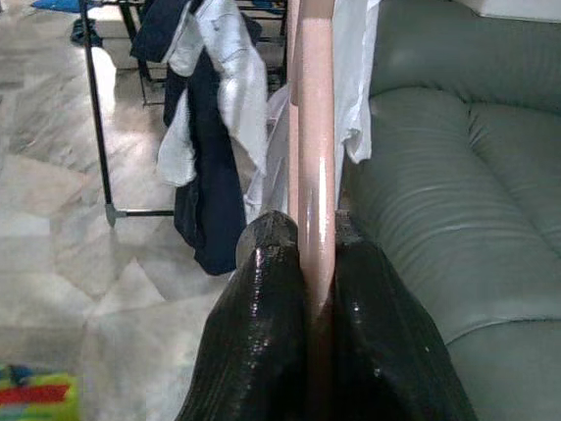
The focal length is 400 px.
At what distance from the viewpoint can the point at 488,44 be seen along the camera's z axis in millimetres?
828

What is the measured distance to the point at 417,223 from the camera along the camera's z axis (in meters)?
0.61

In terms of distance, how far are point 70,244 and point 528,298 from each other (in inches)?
38.86

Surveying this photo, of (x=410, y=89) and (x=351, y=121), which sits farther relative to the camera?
(x=410, y=89)

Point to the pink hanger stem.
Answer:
[315, 115]

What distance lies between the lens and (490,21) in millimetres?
843

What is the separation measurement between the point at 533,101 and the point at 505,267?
54.7 cm

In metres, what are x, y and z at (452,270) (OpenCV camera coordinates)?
(0.229, 0.080, 0.537)

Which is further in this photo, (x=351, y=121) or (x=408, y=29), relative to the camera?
(x=408, y=29)

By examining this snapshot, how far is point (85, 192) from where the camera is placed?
3.775 feet

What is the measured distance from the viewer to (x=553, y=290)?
1.674 feet

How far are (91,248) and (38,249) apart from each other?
0.13m

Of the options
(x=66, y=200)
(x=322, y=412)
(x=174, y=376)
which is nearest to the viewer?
(x=322, y=412)

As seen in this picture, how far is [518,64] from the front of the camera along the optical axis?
843 millimetres

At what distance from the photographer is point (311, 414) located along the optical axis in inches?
2.65

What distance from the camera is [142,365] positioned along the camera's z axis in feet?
2.65

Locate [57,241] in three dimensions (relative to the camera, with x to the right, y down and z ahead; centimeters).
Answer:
(-57.6, 8.1, 101.0)
